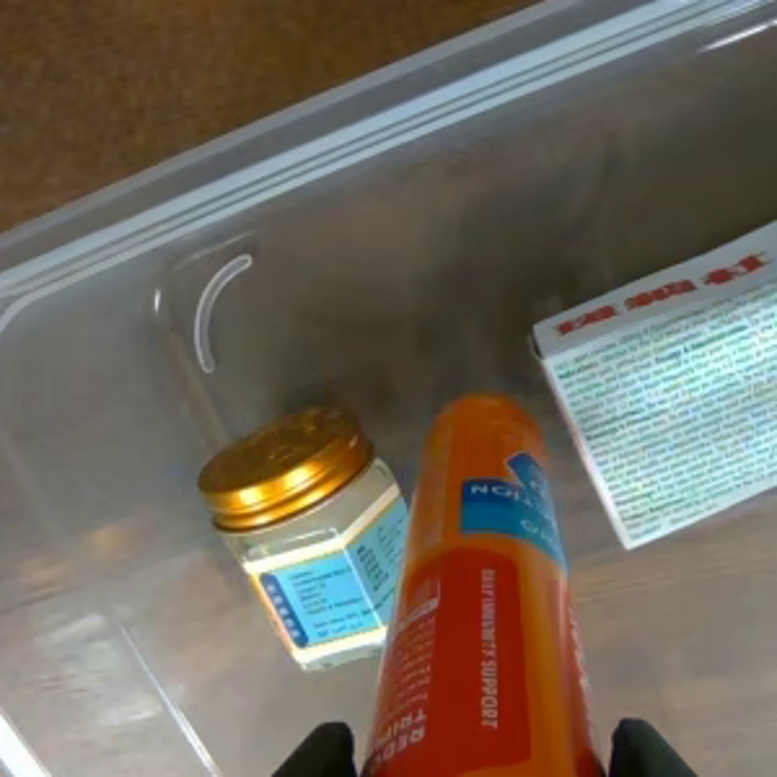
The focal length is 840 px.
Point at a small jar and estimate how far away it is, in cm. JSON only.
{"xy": [296, 488], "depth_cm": 17.7}
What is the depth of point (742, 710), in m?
0.249
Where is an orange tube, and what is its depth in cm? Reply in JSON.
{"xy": [480, 767], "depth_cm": 8.1}
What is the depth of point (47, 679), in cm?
24.8
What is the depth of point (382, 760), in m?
0.087
